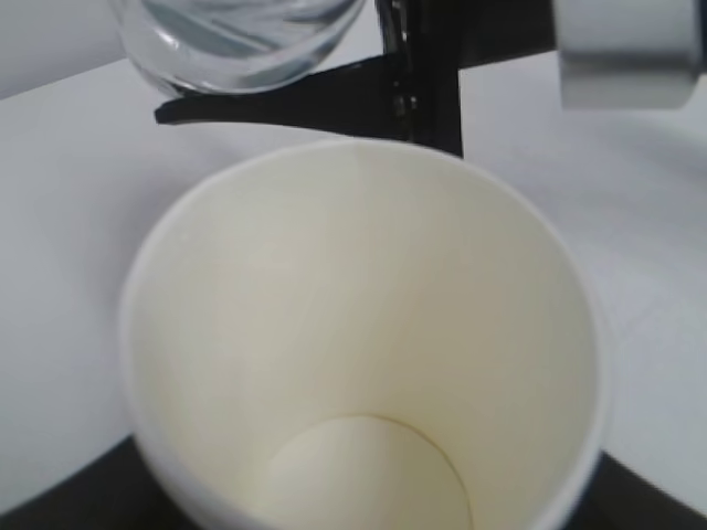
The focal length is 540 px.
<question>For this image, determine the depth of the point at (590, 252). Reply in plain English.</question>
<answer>Depth: 0.30 metres.</answer>
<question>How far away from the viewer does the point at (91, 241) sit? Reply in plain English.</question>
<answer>About 0.28 metres.</answer>
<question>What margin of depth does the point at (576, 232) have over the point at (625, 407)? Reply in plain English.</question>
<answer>Around 0.08 metres deeper.</answer>
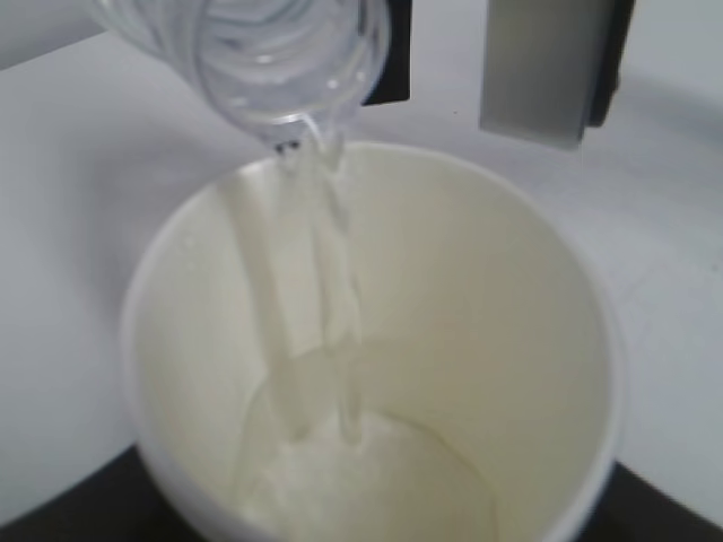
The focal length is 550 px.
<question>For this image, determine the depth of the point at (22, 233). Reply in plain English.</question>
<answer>Depth: 0.27 metres.</answer>
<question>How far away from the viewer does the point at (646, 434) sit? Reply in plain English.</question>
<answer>About 0.21 metres.</answer>
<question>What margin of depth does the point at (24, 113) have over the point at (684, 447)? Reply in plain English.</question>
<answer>Around 0.12 metres deeper.</answer>
